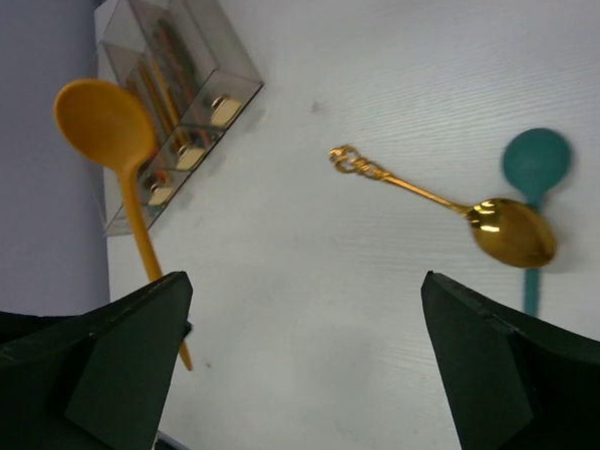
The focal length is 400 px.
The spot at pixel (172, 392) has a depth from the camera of 58cm.
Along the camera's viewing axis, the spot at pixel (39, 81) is 66cm out.
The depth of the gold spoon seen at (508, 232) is 26cm.
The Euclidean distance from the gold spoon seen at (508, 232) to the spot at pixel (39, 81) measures 74cm.
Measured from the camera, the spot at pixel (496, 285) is 28cm away.
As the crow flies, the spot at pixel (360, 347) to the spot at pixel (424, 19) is 28cm.
